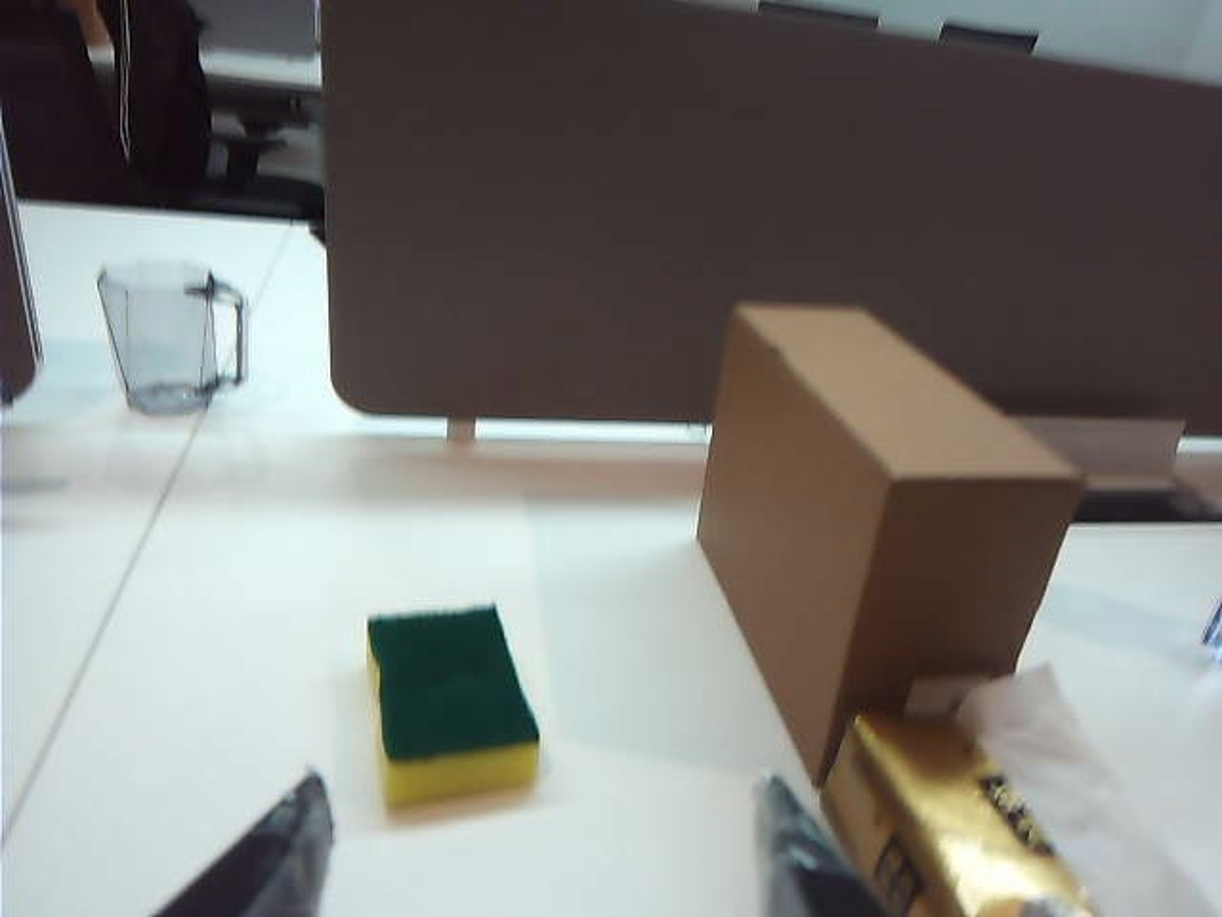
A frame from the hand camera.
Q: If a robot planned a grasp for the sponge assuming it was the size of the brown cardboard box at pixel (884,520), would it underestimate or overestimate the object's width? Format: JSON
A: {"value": "overestimate"}
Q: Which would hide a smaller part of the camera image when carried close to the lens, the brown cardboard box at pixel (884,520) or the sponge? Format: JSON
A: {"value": "the sponge"}
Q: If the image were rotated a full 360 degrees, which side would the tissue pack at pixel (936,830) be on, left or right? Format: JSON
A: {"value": "right"}
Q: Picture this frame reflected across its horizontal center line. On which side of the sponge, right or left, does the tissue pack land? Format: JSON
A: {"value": "right"}
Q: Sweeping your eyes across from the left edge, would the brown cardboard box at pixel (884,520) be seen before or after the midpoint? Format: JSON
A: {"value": "after"}
